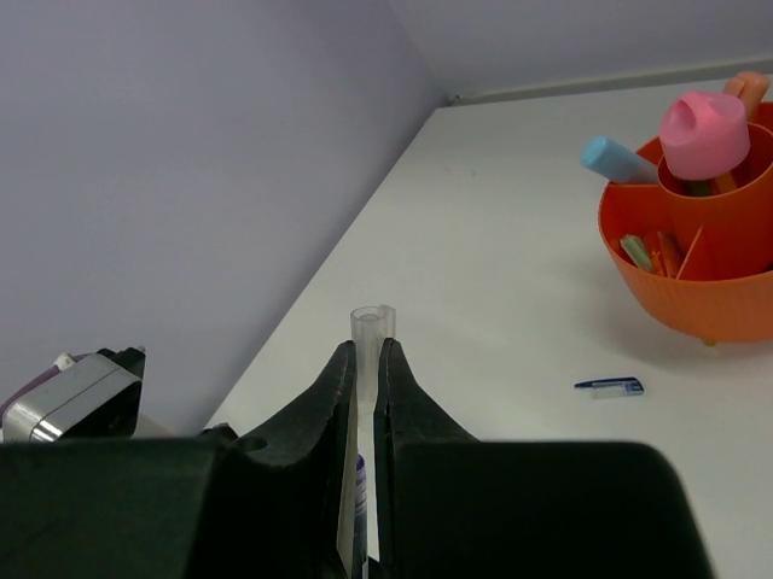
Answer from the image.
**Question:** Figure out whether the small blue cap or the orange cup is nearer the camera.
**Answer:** orange cup

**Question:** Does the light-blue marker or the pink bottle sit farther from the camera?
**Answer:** light-blue marker

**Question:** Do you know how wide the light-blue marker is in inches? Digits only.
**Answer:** 1

